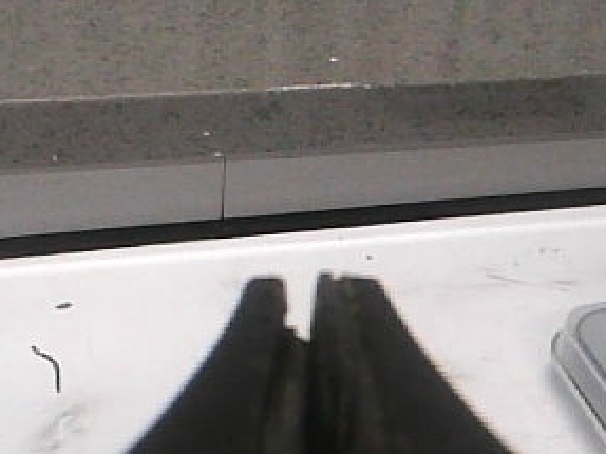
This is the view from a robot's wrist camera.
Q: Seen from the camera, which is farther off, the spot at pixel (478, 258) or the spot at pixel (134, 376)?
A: the spot at pixel (478, 258)
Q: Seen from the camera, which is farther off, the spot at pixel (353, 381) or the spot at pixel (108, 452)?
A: the spot at pixel (108, 452)
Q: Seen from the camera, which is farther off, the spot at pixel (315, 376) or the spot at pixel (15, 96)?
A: the spot at pixel (15, 96)
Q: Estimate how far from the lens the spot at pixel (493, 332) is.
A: approx. 533 millimetres
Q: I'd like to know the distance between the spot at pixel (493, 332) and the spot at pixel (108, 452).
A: approx. 199 millimetres
